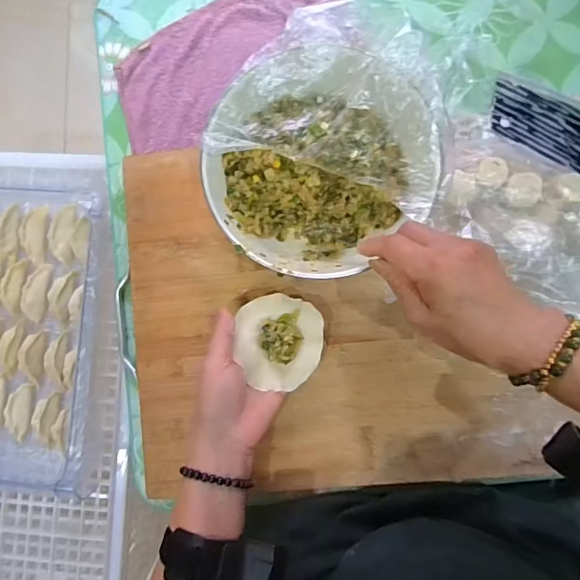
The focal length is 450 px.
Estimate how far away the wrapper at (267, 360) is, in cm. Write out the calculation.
Endpoints: (278, 292), (278, 392)
Physical size ≈ 8.9 cm
Size in pixels = 392 − 292 = 100 px
Distance from the camera = focal length × physical size / size in pixels = 450 × 8.9 / 100 = 40.0 cm
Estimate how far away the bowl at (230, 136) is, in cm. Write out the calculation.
Endpoints: (200, 161), (442, 161)
Physical size ≈ 22.3 cm
Size in pixels = 442 − 200 = 242 px
Distance from the camera = focal length × physical size / size in pixels = 450 × 22.3 / 242 = 41.5 cm
